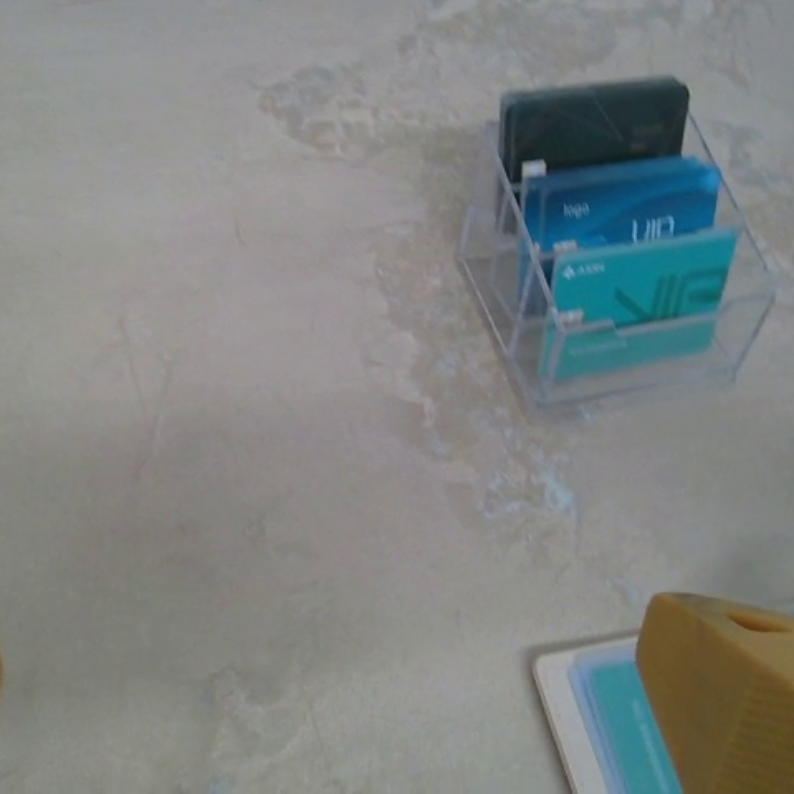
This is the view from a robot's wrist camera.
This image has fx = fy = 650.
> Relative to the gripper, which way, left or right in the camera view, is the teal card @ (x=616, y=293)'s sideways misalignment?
Right
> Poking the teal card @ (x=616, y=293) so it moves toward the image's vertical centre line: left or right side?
Right
